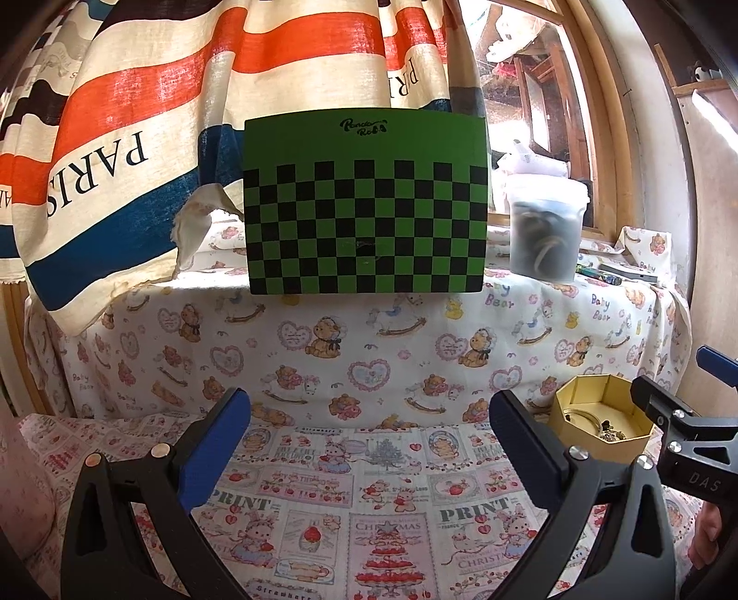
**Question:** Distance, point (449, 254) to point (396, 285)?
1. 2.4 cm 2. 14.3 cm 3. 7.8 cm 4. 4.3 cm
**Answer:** 4

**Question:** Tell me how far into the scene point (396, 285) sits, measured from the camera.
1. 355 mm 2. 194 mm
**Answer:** 2

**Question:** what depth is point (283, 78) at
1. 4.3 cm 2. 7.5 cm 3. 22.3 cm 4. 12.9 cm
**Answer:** 3

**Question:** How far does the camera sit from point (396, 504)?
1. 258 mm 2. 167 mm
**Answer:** 2

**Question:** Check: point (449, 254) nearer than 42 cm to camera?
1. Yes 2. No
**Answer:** 1

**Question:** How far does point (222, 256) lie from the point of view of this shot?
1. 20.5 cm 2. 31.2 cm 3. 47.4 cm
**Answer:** 2

